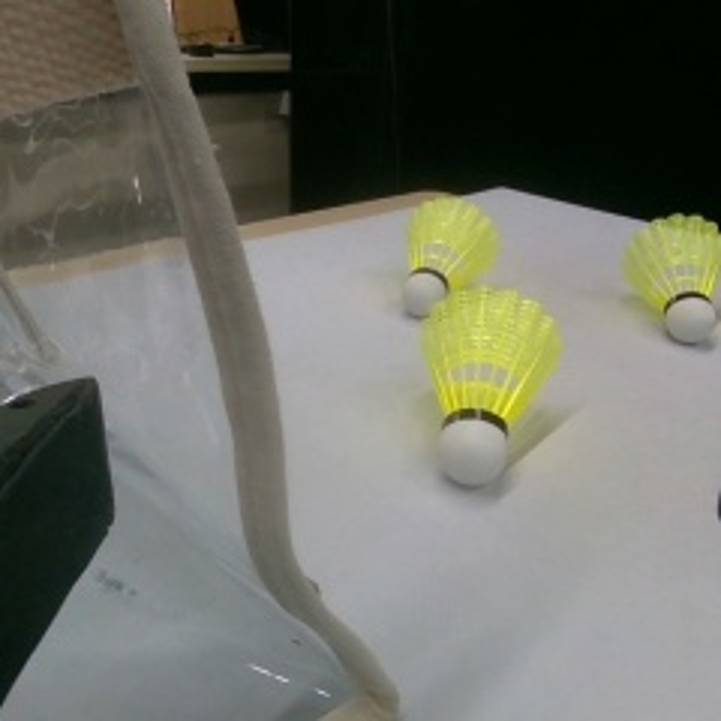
The yellow shuttlecock at 488,337 is approximately 4.8 centimetres in width.
The depth of the yellow shuttlecock at 488,337 is 27.2 centimetres.
